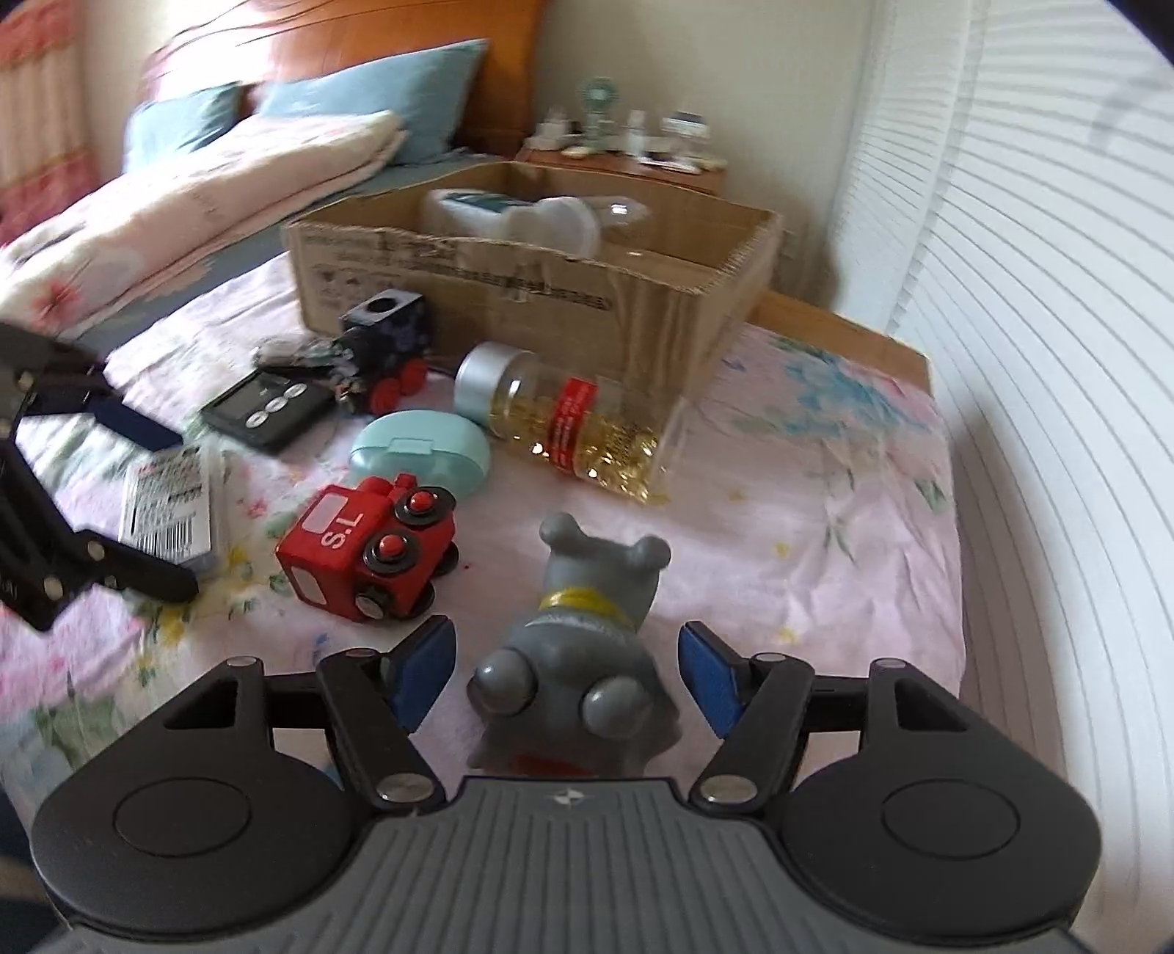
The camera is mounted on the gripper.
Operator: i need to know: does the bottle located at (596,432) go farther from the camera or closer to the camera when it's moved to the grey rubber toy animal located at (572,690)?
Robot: closer
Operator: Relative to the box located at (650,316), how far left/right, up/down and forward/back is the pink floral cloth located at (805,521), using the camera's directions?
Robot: right: 6.9 centimeters, down: 8.4 centimeters and forward: 0.9 centimeters
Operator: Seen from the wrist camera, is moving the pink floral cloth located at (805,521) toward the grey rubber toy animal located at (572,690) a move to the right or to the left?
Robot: left
